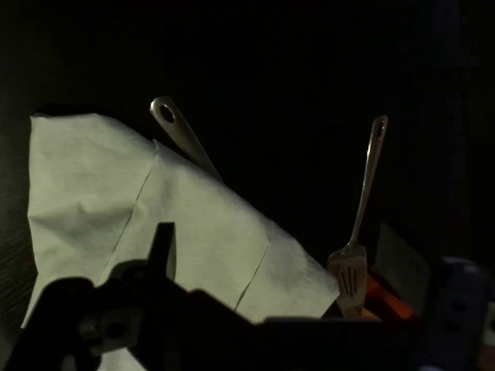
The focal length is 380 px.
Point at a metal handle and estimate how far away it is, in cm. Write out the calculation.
Pixel: (185, 135)
Edges: (155, 98), (210, 174)
Span in pixels = √((210 - 155)² + (174 - 98)²) = 94 px
Real span ≈ 8.5 cm
Distance = focal length · real span / span in pixels = 380 · 8.5 / 94 = 34.4 cm
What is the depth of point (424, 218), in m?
0.497
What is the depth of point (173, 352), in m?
0.097
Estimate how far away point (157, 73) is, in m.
0.297
